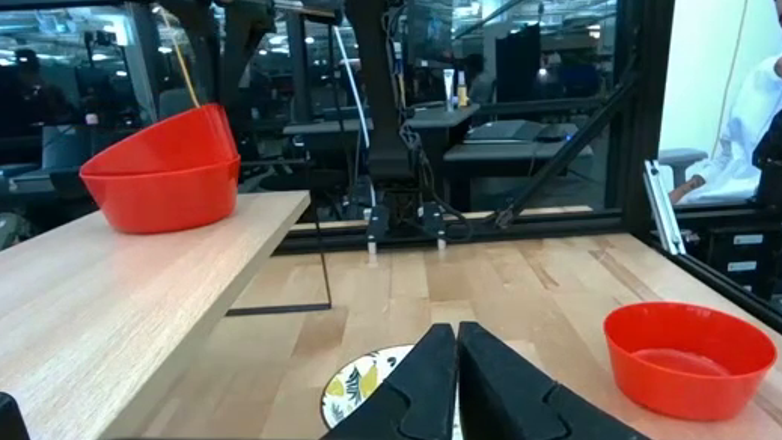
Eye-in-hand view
<question>Where should a robot be, left or right of the top red bowl at pixel (187, 142), to push it away from the side edge of the picture it's nearest?
(A) left
(B) right</question>
<answer>A</answer>
<question>If this photo were mirrored left to right, would the top red bowl at pixel (187, 142) end up on the right half?
(A) yes
(B) no</question>
<answer>A</answer>
